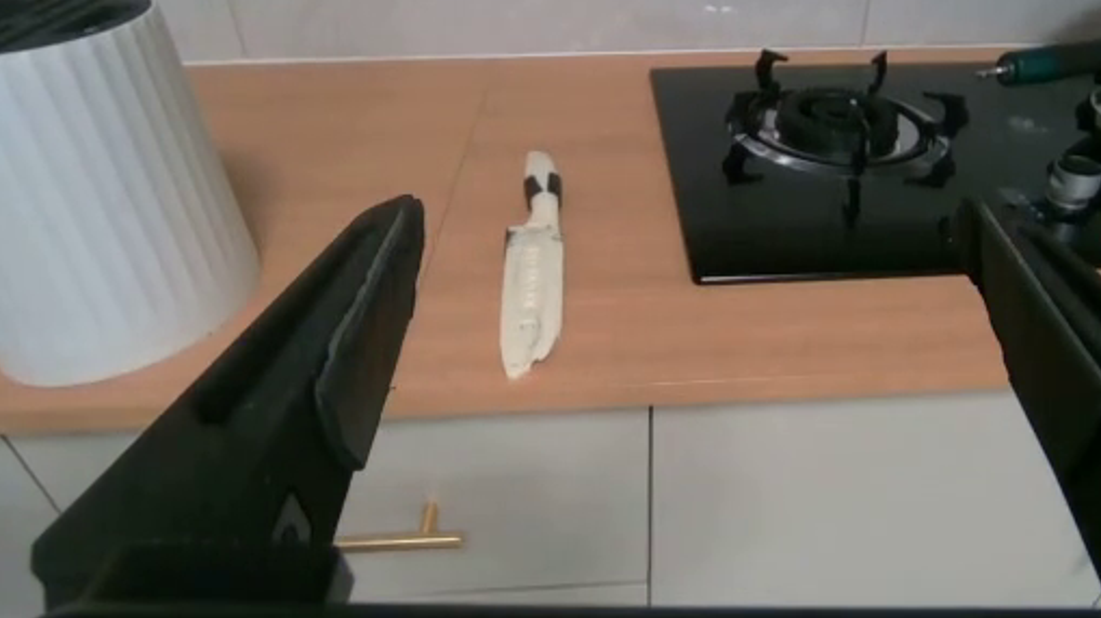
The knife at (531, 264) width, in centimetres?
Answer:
Something like 3.9 centimetres.
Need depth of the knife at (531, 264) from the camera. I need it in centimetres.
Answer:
Its depth is about 46.7 centimetres.
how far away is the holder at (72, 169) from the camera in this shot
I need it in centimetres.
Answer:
The holder at (72, 169) sits about 36.5 centimetres away.
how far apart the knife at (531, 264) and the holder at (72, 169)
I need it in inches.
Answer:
Around 10.0 inches.
